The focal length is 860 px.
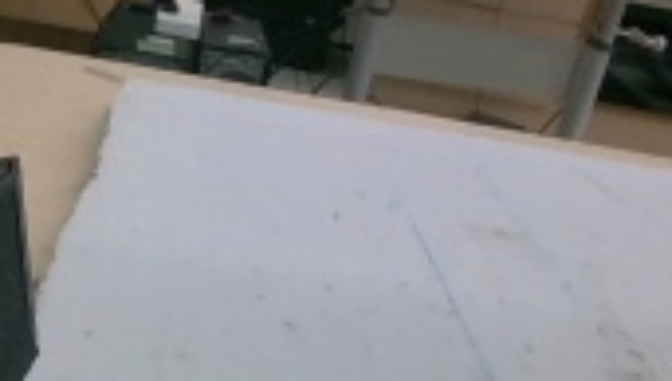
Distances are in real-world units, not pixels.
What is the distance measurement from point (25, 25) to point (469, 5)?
1325 millimetres

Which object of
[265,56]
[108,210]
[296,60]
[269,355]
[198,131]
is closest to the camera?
[269,355]

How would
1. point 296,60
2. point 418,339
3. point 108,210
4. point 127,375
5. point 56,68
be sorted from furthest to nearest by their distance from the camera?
1. point 296,60
2. point 56,68
3. point 108,210
4. point 418,339
5. point 127,375

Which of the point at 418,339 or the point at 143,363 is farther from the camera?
the point at 418,339

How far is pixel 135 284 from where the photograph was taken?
0.940 feet

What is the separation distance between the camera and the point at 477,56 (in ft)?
7.73

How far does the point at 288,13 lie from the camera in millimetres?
2676

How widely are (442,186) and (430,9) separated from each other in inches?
76.47

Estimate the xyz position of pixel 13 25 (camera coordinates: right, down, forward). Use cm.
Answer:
(-99.3, -50.8, 254.4)

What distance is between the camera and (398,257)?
352mm

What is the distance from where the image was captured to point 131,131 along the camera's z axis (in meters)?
0.41

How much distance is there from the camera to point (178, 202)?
354mm

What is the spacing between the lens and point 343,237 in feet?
1.18

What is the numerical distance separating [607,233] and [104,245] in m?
0.25

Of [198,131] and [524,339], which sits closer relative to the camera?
[524,339]

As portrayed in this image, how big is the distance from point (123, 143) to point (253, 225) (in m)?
0.09

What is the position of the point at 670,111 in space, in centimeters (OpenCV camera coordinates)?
(111.8, -26.7, 295.1)

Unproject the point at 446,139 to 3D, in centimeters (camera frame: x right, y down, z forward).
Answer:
(6.5, -3.1, 51.9)

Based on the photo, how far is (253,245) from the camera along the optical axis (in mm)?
332

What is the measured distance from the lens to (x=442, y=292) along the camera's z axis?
33.2cm

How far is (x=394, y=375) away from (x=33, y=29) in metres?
2.52

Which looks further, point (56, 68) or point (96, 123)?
point (56, 68)

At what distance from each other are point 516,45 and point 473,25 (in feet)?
0.43
